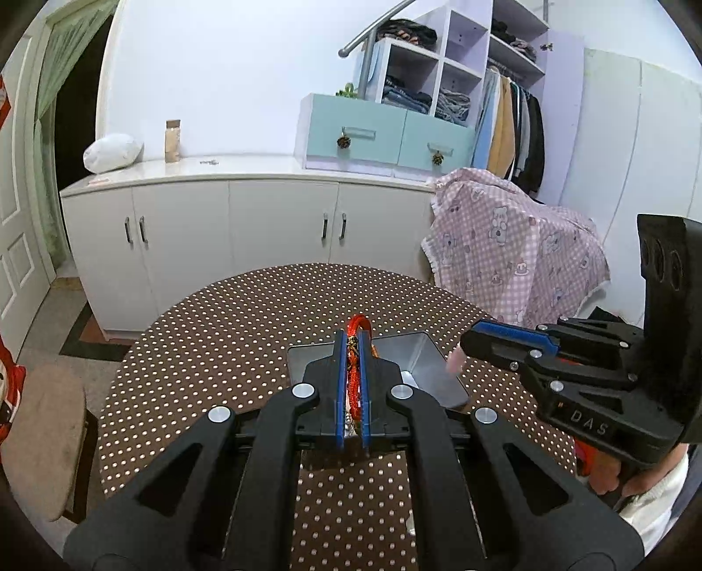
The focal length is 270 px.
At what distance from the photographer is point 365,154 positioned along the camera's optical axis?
0.969m

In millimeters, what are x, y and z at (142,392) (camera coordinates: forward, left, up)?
(197, 218, -126)

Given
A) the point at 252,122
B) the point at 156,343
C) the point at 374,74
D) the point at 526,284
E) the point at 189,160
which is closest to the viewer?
the point at 156,343

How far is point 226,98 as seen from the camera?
0.977m

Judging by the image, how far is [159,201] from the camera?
0.726 metres

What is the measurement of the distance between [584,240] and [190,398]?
1226 mm

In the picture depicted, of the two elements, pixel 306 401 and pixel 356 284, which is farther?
pixel 356 284

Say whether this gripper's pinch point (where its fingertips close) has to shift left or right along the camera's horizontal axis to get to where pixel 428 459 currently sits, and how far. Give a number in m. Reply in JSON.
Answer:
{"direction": "right", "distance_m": 0.018}

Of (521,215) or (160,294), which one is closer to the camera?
(521,215)

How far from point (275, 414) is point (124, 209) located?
3.369ft

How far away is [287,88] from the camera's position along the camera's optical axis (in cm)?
104.2

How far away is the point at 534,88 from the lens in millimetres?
1020

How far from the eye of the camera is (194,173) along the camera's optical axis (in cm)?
75.0

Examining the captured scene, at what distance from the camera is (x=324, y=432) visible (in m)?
0.065

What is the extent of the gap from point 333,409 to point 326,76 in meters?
1.393

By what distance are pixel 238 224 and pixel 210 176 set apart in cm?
19.6

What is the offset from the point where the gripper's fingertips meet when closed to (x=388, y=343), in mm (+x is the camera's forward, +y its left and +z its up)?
(116, -34, -32)

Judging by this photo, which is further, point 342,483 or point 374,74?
point 374,74

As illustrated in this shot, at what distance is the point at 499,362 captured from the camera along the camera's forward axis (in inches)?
4.99

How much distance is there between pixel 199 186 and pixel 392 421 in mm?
915

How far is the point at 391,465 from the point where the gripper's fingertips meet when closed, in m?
0.156

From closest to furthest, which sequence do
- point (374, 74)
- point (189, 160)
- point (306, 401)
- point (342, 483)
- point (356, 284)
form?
point (306, 401) → point (342, 483) → point (356, 284) → point (374, 74) → point (189, 160)

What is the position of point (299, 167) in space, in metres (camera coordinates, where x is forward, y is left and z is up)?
(0.977, 0.205, 0.404)

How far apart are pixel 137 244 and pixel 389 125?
1.052 metres

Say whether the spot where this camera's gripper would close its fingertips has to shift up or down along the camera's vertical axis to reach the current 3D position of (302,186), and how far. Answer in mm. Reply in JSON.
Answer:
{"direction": "up", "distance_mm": 324}

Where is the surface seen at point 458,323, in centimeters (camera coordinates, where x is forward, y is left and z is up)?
(38.9, -16.3, -7.8)

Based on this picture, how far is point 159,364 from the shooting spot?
23.5cm
